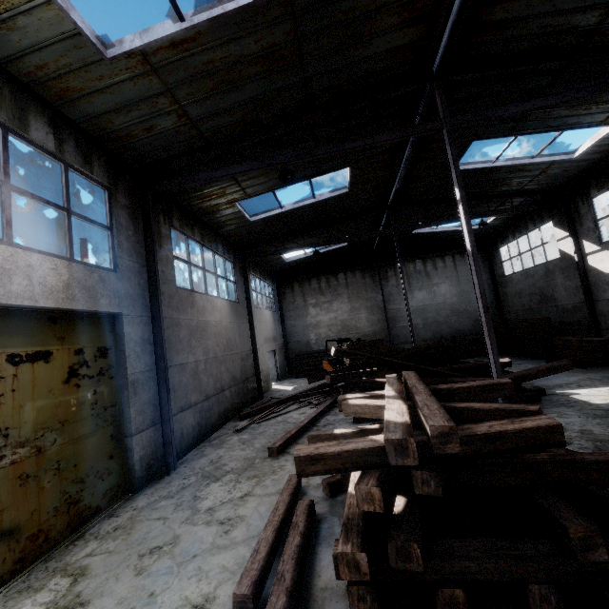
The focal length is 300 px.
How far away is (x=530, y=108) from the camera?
706 cm

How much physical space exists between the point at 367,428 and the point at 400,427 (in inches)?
106

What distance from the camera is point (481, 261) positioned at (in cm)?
2225

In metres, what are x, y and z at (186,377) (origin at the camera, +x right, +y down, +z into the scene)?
(-3.53, 2.17, 9.08)

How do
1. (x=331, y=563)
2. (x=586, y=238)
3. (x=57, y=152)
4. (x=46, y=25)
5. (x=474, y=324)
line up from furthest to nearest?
(x=474, y=324) > (x=586, y=238) > (x=57, y=152) > (x=46, y=25) > (x=331, y=563)

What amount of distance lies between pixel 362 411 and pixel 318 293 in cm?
1908

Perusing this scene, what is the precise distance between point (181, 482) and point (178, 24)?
8.82 m

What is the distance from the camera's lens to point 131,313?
7.18 metres

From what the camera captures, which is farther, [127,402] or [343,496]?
[127,402]

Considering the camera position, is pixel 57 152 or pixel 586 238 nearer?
pixel 57 152

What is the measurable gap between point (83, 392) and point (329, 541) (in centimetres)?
511

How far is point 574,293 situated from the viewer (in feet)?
48.5

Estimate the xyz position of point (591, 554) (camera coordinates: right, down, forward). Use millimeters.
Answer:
(2313, 2014, 2455)

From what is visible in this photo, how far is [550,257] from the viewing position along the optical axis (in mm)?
37781

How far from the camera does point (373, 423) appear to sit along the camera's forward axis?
8562mm

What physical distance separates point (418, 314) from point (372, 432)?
61.9 feet

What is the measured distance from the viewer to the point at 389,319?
22.8 m

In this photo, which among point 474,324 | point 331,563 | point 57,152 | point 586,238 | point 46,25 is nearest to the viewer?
point 331,563

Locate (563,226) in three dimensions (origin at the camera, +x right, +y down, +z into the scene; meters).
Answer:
(12.58, -3.76, 14.77)

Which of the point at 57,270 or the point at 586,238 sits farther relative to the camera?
the point at 586,238

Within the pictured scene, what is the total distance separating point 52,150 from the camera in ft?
18.8

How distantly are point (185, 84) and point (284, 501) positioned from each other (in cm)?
800

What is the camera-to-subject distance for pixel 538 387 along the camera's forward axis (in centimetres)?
930
